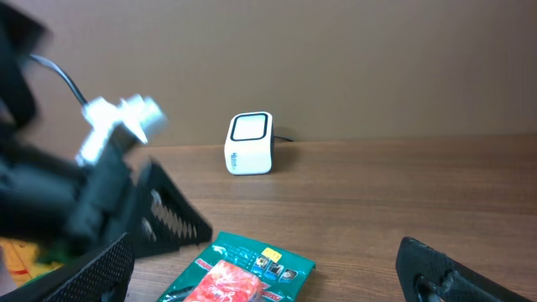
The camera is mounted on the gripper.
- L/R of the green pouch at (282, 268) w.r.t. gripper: right
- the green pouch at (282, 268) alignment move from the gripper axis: 1.7 centimetres right / 16.8 centimetres down
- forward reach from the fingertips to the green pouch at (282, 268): 14.2 centimetres
